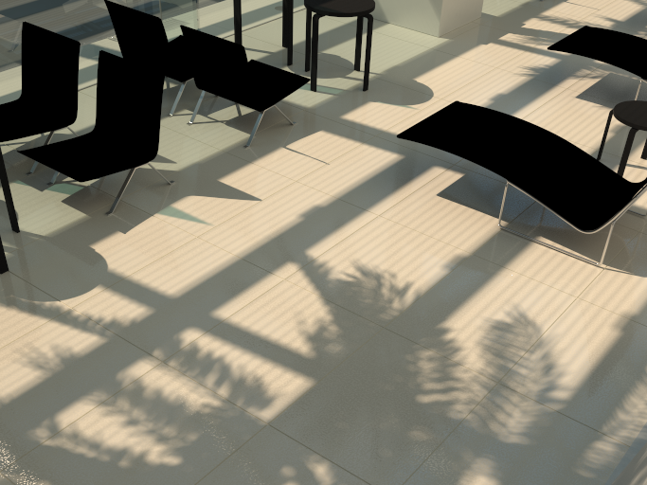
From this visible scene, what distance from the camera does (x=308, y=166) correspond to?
7.06 meters

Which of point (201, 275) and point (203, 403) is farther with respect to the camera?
point (201, 275)

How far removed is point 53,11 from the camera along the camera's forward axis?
302 inches

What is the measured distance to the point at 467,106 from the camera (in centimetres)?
710

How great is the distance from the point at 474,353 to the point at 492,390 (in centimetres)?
34

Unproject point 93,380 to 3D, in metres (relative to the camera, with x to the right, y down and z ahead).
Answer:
(-1.33, 0.79, 4.71)

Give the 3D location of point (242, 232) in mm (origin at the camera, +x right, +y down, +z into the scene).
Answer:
(-590, -66, 6131)

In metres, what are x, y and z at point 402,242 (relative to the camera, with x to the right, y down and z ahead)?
(0.58, 0.00, 6.11)

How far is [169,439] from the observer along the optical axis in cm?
433

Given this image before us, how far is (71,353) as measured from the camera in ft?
16.1

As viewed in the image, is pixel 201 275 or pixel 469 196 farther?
pixel 469 196

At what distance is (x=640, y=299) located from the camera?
5.60 meters

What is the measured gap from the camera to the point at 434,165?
717 centimetres

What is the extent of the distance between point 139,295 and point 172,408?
44.2 inches

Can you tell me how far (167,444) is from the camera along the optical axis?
14.1ft

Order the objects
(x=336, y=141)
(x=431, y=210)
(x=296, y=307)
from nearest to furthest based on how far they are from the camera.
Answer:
(x=296, y=307), (x=431, y=210), (x=336, y=141)

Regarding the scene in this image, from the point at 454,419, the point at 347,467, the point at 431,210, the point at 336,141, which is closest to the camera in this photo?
the point at 347,467

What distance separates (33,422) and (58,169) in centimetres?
228

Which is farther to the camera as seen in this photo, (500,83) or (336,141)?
(500,83)

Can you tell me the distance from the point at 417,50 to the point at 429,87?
40.9 inches

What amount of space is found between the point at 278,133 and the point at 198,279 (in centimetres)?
236

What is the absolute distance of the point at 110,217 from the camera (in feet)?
20.5

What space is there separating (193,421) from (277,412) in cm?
46
